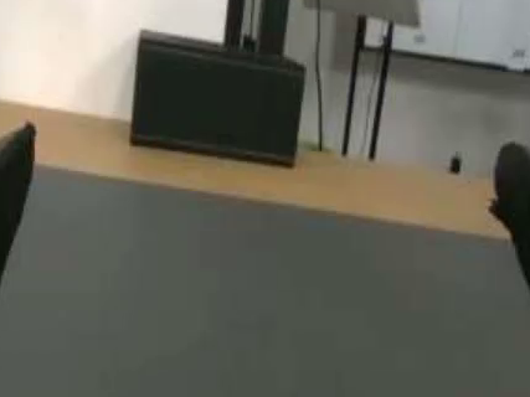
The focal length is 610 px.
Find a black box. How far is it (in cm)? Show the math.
Pixel: (206, 97)
Edges: (136, 87), (299, 110)
Size in the image = √((299 - 136)² + (110 - 87)²) = 165 px
Actual size ≈ 19.3 cm
Depth = focal length · actual size / size in the image = 610 · 19.3 / 165 = 71.4 cm
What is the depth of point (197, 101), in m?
0.70
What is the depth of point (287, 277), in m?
0.44
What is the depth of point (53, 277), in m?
0.38
